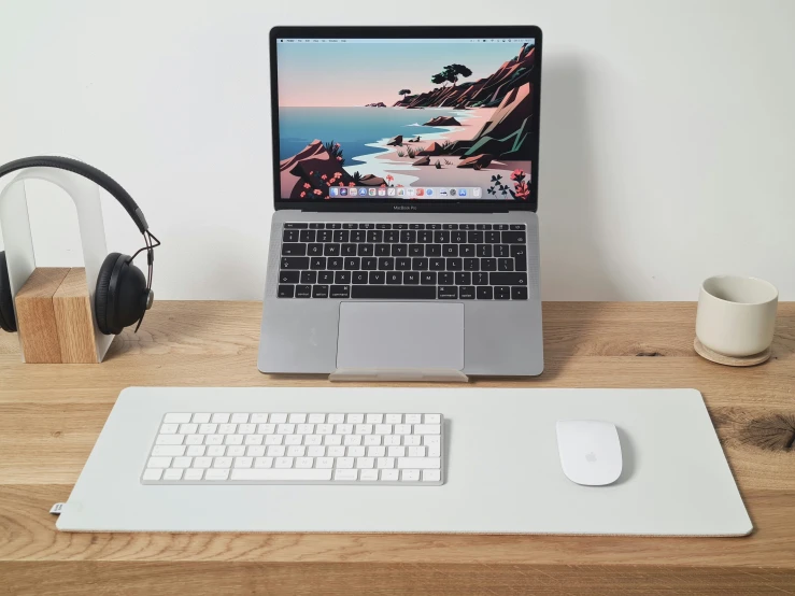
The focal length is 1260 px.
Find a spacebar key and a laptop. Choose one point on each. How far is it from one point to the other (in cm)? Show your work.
Spacebar key: at (282, 474), depth ≈ 117.5 cm
Laptop: at (403, 200), depth ≈ 142.1 cm
Difference across the image ≈ 29.8 cm
Depth difference = 142.1 - 117.5 = 24.6 cm
Total distance = sqrt(difference across the image^2 + depth difference^2) = sqrt(29.8^2 + 24.6^2) = 38.6 cm
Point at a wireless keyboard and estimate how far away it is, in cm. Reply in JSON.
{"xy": [296, 449], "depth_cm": 120.2}
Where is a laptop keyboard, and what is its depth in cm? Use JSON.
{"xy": [402, 261], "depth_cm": 139.8}
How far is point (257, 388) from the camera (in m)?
1.315
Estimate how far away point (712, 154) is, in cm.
148.8
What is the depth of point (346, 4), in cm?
144.4
